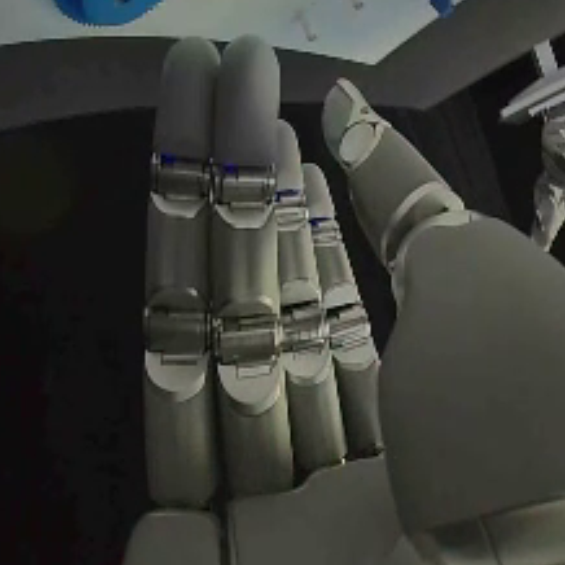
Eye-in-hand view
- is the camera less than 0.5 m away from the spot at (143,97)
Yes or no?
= Yes
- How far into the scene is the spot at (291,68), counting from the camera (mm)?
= 324
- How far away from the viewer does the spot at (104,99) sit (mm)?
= 242
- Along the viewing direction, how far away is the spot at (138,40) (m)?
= 0.202
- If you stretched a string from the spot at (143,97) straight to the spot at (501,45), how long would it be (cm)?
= 52.5
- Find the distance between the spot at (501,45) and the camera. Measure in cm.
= 43.4
